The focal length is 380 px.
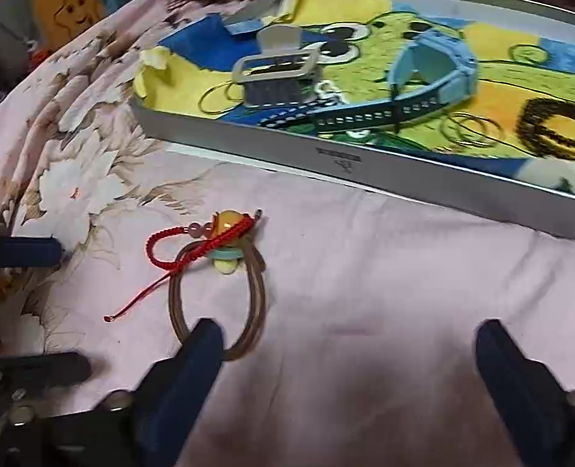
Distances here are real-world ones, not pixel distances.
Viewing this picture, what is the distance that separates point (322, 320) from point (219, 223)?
0.067m

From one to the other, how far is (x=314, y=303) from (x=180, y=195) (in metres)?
0.113

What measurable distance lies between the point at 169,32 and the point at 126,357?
426 mm

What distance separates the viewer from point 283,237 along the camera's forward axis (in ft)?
0.610

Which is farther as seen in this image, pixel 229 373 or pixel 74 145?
pixel 74 145

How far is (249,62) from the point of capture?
25.4 cm

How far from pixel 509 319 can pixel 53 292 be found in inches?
9.63

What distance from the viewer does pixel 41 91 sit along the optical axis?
36.1 cm

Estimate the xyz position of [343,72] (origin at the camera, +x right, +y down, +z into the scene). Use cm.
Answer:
(4.0, -12.5, 27.0)

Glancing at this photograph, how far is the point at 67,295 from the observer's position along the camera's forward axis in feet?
0.638

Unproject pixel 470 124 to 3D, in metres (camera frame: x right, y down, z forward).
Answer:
(0.112, -0.069, 0.207)

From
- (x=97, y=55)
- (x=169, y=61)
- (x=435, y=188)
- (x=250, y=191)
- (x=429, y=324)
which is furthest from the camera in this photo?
(x=97, y=55)

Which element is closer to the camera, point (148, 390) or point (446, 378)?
point (148, 390)

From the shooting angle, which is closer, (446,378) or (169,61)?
(446,378)

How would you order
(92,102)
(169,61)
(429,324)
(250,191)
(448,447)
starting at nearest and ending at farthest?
(448,447), (429,324), (250,191), (169,61), (92,102)

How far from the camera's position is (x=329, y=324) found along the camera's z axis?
0.152 meters

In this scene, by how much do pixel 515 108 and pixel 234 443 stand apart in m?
0.251

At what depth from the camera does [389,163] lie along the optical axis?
168mm

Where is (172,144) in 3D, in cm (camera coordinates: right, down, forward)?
(-8.7, -6.5, 26.5)

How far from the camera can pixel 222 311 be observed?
0.169 m

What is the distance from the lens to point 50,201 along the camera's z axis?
0.259 m

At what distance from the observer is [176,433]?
7.8cm

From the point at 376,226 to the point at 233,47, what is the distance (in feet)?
0.815
